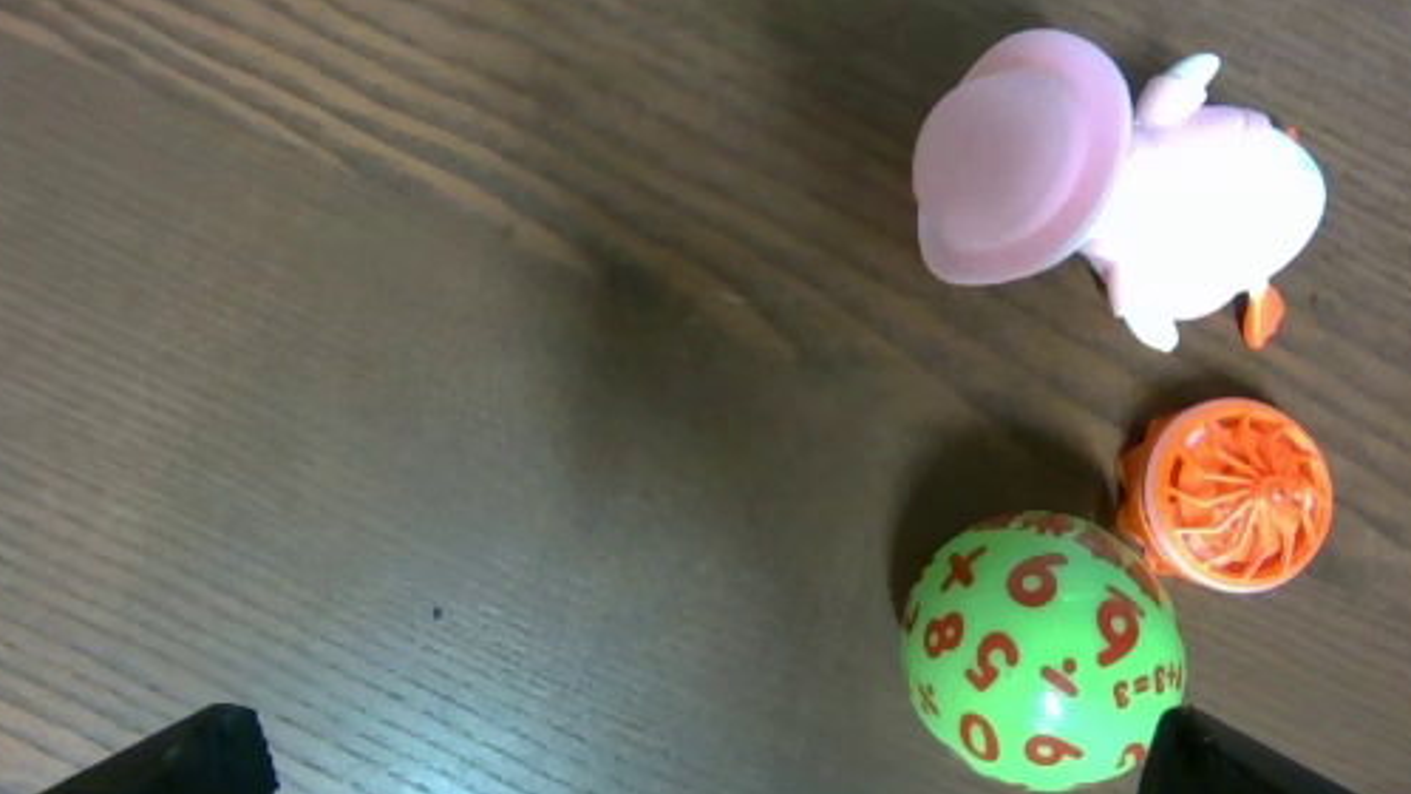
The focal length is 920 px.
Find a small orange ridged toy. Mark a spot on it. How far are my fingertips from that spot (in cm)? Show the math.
Where the fingertips would meet: pixel (678, 758), depth ≈ 9.5 cm
Small orange ridged toy: pixel (1228, 474), depth ≈ 24.4 cm
Ahead = object depth - fingertip depth = 24.4 - 9.5 = 14.9 cm
Right of the fingertips ≈ 14.5 cm
Down from the fingertips ≈ -2.2 cm
Total distance = √(ahead² + right² + down²) = √(14.9² + 14.5² + (-2.2)²) = 20.9 cm
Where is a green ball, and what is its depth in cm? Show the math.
Position in the image: (1044, 653)
Edge pixels: (1012, 514), (1072, 785)
Apparent span = √((1072 - 1012)² + (785 - 514)²) = 278 px
Actual span ≈ 6.2 cm
Distance = focal length · actual span / apparent span = 920 · 6.2 / 278 = 20.5 cm
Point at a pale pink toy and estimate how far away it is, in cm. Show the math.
Position in the image: (1171, 188)
Edge pixels: (928, 119), (1308, 242)
Apparent span = √((1308 - 928)² + (242 - 119)²) = 399 px
Actual span ≈ 10.3 cm
Distance = focal length · actual span / apparent span = 920 · 10.3 / 399 = 23.7 cm
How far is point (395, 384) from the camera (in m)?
0.254
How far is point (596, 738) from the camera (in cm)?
25.1
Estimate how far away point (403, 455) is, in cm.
25.3
